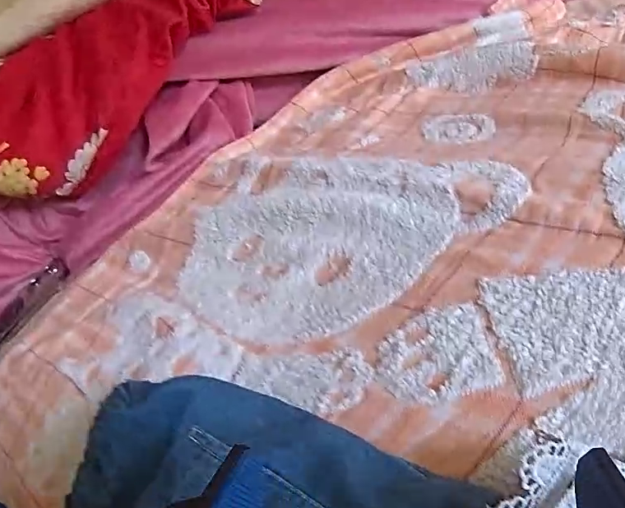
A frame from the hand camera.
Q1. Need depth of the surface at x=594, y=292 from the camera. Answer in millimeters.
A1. 217 mm

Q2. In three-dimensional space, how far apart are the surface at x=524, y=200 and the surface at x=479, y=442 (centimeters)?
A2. 16.2 cm

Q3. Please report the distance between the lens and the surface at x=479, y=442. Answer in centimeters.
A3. 18.8 cm

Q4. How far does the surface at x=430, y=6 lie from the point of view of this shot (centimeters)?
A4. 59.7 cm

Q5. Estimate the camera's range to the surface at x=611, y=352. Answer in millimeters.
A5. 190 mm

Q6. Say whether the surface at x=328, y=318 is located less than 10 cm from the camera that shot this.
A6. no

